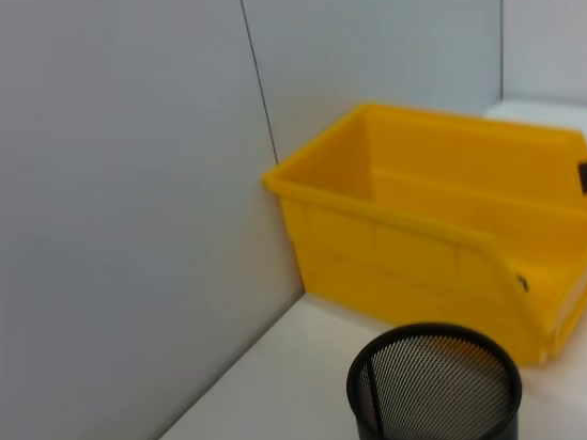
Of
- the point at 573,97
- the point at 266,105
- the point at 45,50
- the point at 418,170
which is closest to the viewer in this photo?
the point at 45,50

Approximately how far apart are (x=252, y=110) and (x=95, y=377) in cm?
20.5

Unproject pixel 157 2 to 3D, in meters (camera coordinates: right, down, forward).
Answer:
(-0.077, -0.124, 0.377)

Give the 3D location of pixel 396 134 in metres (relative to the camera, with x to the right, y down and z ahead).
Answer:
(0.086, -0.073, 0.548)

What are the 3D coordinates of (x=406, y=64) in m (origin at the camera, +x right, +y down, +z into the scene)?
(0.106, -0.145, 0.610)

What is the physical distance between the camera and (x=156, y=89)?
0.389 m

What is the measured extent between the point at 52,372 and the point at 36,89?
158mm

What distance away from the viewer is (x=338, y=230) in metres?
0.468

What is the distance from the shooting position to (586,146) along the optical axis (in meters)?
0.460

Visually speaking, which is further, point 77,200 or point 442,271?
point 442,271

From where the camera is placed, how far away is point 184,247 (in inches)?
17.07

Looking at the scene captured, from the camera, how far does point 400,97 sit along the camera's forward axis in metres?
0.614

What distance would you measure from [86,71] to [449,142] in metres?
0.291

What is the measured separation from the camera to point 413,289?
1.491 ft

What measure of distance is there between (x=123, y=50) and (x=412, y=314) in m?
0.265

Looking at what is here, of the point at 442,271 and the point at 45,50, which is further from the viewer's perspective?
the point at 442,271

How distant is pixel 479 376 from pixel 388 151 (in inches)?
10.13

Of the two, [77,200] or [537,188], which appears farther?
[537,188]

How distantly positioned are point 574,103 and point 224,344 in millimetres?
518

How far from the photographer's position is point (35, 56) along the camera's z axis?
327mm

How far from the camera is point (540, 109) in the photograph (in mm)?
768

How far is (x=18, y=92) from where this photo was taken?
0.324 m

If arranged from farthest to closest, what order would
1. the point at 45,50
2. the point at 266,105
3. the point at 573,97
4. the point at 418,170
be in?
the point at 573,97, the point at 418,170, the point at 266,105, the point at 45,50
